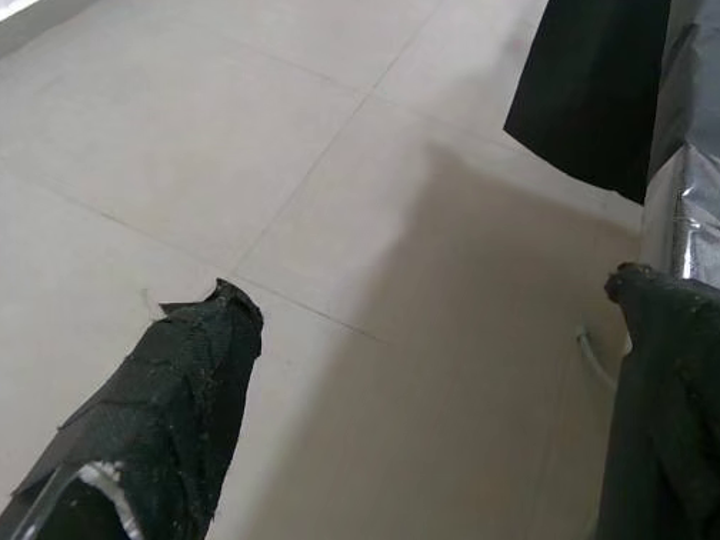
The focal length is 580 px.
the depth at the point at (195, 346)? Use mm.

approx. 78 mm

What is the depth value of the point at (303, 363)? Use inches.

approx. 34 in

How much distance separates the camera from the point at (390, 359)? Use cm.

approx. 88 cm

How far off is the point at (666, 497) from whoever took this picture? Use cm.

approx. 8 cm

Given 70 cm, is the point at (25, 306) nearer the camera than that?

no

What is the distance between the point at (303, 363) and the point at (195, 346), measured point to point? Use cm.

approx. 80 cm

